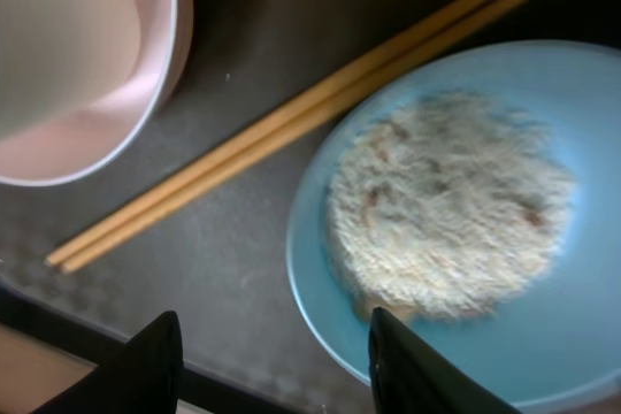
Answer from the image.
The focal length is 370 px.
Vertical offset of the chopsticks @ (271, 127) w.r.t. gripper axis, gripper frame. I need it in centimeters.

up 3.6

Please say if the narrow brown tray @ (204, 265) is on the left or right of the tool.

left

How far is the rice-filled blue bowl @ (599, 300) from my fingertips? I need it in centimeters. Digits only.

14.4

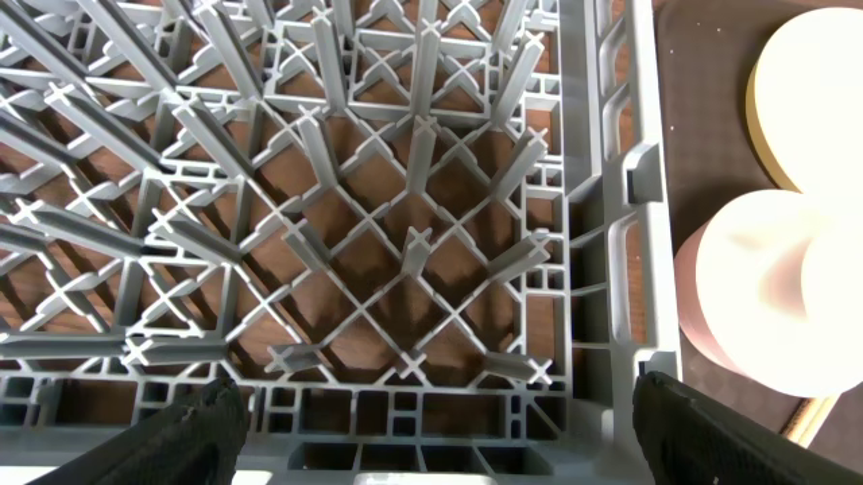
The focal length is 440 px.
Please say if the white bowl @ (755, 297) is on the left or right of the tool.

right

